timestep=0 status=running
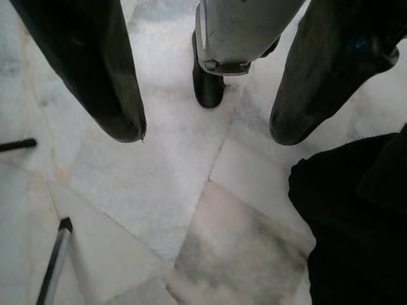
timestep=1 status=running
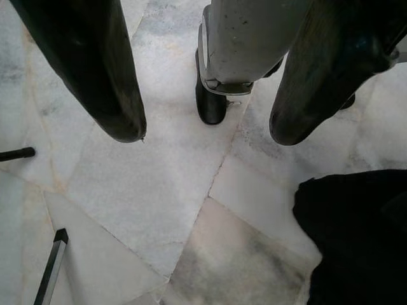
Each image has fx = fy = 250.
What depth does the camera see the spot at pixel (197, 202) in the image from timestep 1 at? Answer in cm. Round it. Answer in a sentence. The camera is 61 cm from the spot at pixel (197, 202) in the image from timestep 1.
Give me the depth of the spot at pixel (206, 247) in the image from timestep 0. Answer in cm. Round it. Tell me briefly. Around 61 cm.
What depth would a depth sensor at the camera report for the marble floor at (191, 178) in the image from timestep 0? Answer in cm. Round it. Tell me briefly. That's 61 cm.
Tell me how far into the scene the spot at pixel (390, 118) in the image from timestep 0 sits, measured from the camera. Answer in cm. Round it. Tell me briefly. Depth: 61 cm.
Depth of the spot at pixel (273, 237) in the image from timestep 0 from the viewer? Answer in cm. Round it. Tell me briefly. Roughly 61 cm from the viewpoint.
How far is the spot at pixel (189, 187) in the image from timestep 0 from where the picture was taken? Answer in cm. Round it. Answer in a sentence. The spot at pixel (189, 187) in the image from timestep 0 sits about 61 cm away.
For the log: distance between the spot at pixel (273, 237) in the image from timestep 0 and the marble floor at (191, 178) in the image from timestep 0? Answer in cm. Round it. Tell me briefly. Close to 25 cm.
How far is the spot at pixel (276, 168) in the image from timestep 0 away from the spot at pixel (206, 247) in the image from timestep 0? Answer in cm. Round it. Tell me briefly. Approximately 26 cm.
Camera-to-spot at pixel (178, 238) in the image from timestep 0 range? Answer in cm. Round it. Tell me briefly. Around 61 cm.
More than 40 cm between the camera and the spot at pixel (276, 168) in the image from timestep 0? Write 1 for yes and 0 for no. 1
